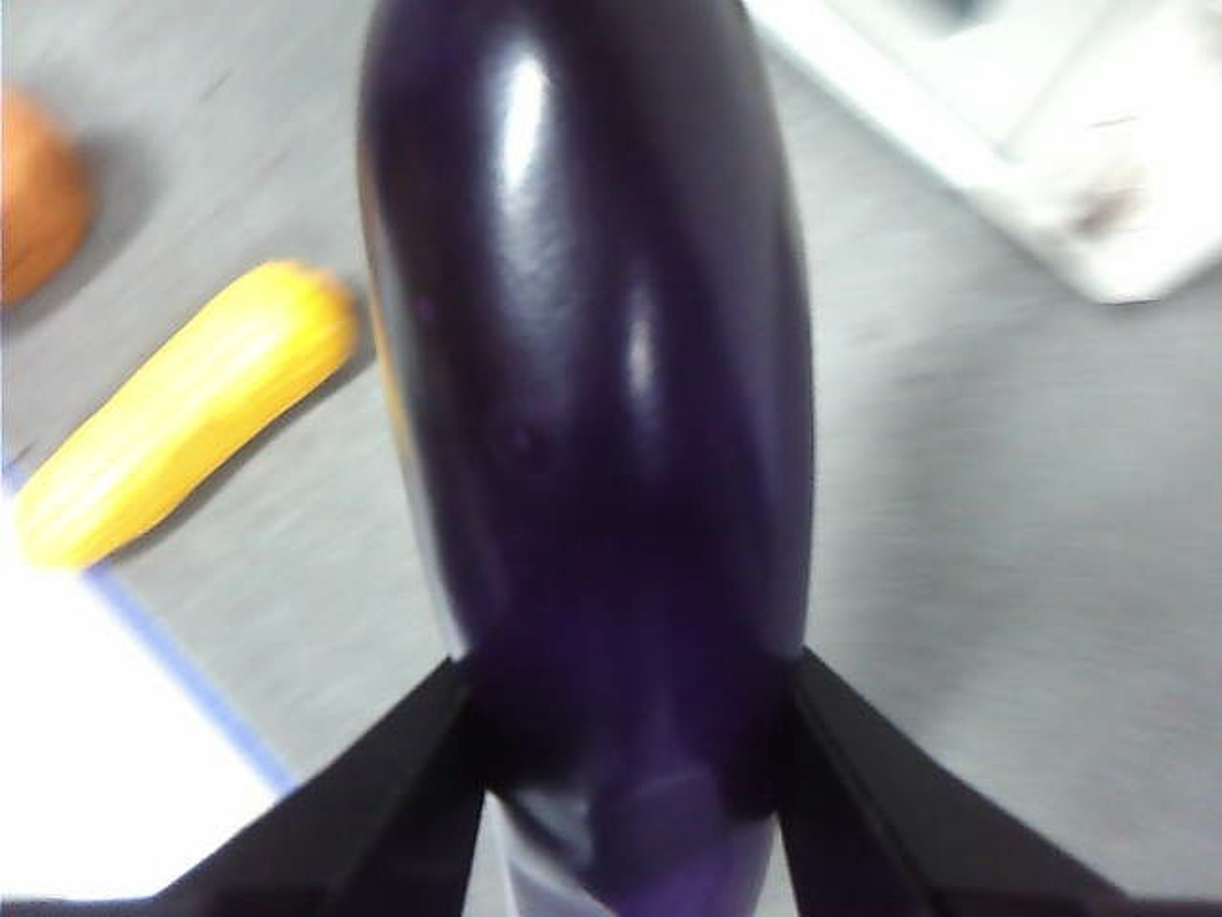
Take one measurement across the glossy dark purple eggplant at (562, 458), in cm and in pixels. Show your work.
Actual size ≈ 4.1 cm
Edges: (406, 470), (811, 439)
Apparent size = √((811 - 406)² + (470 - 439)²) = 406 px
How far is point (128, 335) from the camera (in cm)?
32.8
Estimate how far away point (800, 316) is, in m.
0.09
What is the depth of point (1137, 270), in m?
0.28
